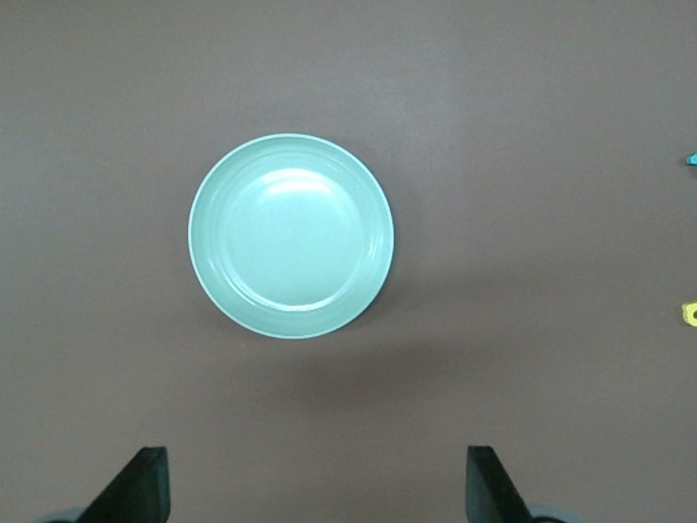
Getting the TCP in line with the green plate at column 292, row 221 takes 4.8 centimeters to the left and 7.6 centimeters up.
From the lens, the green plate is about 50.2 centimeters away.
